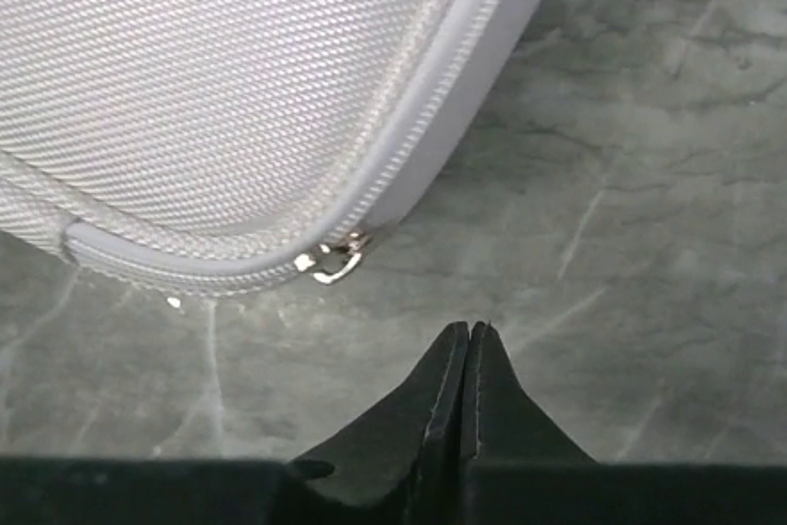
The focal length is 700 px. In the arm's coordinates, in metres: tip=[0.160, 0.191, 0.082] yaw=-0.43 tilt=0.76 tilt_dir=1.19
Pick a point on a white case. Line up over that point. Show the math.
White case: at (209, 52)
Spot straight below the gripper: (493, 287)
Error right in the image: about -0.045 m
Error up in the image: about 0.057 m
Image right, in the arm's axes = (cos(yaw), sin(yaw)) = (cos(-0.43), sin(-0.43)) = (0.909, -0.417)
Image up, in the arm's axes = (-sin(yaw), cos(yaw)) = (0.417, 0.909)
Move = error right * image right + error up * image up = -0.045 * (0.909, -0.417) + 0.057 * (0.417, 0.909) = (-0.017, 0.071) m
Target = tip + move = (0.160, 0.191) + (-0.017, 0.071) = (0.143, 0.262) m
Length of the move = sqrt((-0.017)^2 + 0.071^2) = 0.073 m
Lined up to begin with (within 0.02 m)? 0.073 >= 0.02, so no
